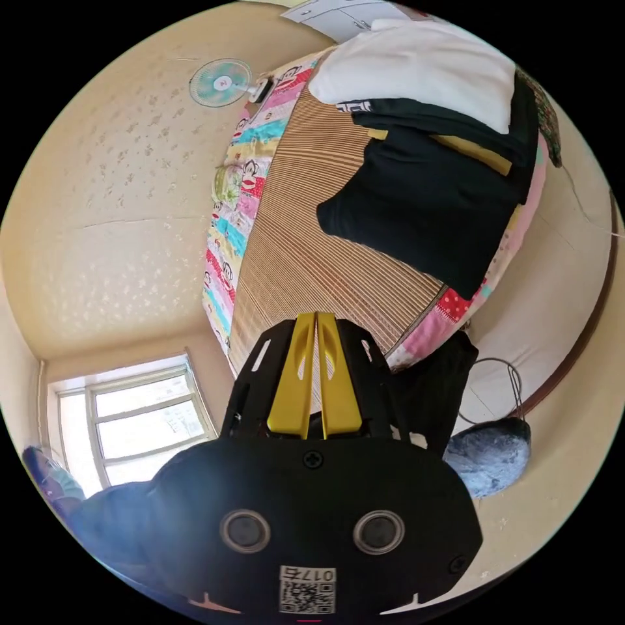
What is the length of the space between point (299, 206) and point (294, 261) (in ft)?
0.82

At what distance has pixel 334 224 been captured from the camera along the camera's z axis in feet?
1.54

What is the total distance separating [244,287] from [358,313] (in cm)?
83.5

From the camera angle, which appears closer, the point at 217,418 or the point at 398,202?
the point at 398,202

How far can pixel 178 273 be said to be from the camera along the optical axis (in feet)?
5.70

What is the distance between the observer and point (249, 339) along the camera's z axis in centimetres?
123.2

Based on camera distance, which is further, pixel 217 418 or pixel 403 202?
pixel 217 418

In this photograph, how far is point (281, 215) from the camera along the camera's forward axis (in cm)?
80.3

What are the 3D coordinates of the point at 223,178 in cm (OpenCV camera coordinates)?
(-67.8, -111.1, 110.1)

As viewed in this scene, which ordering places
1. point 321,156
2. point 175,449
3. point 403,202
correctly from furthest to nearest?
point 175,449 → point 321,156 → point 403,202

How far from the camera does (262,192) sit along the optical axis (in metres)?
0.89

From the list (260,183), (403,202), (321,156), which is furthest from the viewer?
(260,183)

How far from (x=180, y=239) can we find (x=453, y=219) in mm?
2140

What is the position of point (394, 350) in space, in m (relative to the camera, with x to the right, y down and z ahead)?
(0.262, 0.097, 0.521)

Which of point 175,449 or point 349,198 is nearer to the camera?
point 349,198

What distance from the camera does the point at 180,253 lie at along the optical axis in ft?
5.27

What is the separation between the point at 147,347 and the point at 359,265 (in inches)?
106.88

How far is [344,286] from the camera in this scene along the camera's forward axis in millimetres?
617

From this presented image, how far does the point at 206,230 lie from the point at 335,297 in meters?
1.77

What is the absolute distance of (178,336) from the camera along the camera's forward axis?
85.83 inches

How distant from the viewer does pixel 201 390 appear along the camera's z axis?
1.84m

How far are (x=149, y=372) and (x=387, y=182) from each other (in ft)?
9.62

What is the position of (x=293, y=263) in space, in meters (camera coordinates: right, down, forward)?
(-0.067, -0.243, 0.787)
